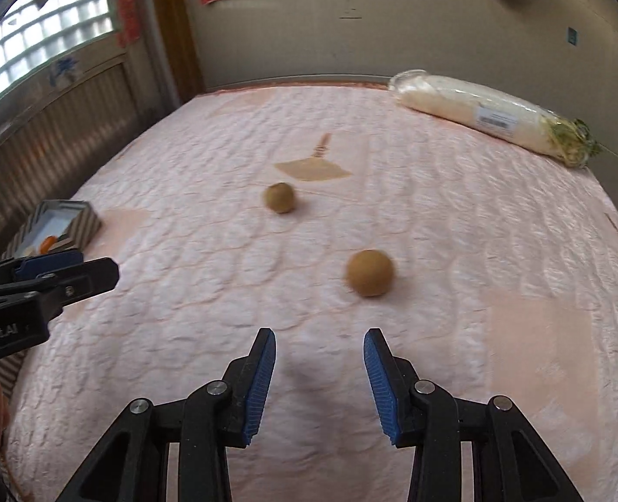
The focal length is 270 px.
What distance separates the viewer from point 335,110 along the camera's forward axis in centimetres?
36.1

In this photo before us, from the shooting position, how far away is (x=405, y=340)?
13.2 centimetres

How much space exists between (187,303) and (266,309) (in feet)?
0.184

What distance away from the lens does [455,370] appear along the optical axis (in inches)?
4.54

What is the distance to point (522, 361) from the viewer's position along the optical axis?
109mm

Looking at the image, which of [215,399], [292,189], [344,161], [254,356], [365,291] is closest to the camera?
[215,399]

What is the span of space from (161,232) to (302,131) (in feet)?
0.682

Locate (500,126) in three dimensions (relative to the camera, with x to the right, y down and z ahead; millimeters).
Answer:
(251, -171, 261)

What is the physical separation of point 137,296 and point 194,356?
0.250ft

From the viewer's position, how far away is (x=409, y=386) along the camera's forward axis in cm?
7.4

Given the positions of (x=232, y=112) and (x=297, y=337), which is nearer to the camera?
(x=297, y=337)

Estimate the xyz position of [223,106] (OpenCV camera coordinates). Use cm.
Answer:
(-16.5, -28.3, 44.9)

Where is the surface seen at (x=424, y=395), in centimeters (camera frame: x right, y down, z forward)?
(3.5, 4.3, 6.7)

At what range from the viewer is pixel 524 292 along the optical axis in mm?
138

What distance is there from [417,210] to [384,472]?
18.1 centimetres

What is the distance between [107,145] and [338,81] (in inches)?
22.36

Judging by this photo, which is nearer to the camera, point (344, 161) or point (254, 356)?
point (254, 356)

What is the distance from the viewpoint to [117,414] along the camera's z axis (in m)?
0.111

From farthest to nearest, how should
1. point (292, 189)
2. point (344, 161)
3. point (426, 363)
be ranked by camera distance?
1. point (344, 161)
2. point (292, 189)
3. point (426, 363)

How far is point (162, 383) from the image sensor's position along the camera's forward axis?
0.416 feet

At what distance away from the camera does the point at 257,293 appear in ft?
0.535

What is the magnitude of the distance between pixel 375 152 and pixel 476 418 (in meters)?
0.260

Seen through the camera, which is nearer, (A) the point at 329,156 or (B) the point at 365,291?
(B) the point at 365,291
